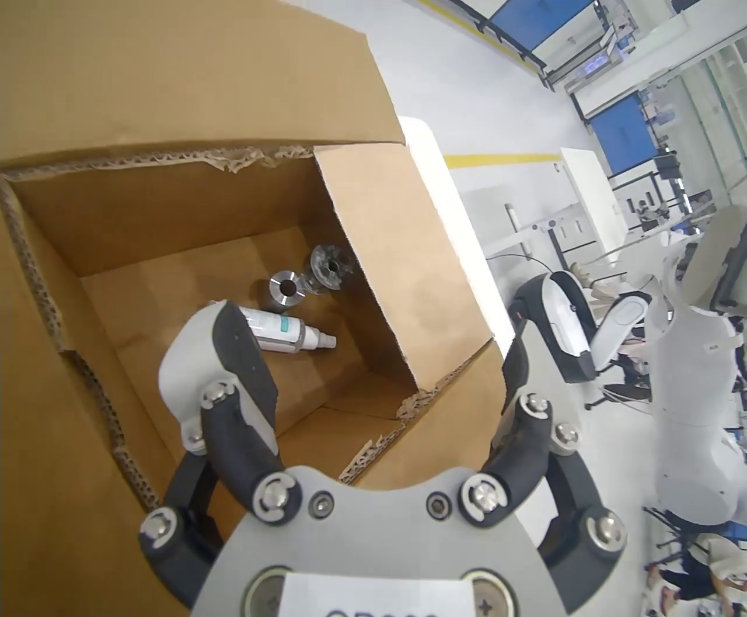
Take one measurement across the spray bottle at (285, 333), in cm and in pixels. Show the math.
Physical size ≈ 3.9 cm
Edges: (282, 352), (289, 316)
Apparent size = √((289 − 282)² + (352 − 316)²) = 37 px
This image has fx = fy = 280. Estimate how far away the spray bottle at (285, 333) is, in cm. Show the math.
Distance from the camera = focal length × physical size ÷ apparent size = 280 × 3.9 ÷ 37 = 29.5 cm
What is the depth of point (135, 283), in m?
0.249
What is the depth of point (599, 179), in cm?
152.3
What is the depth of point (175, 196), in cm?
19.4
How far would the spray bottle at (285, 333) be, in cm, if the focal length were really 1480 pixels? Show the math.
Distance from the camera = focal length × physical size ÷ apparent size = 1480 × 3.9 ÷ 37 = 156.0 cm
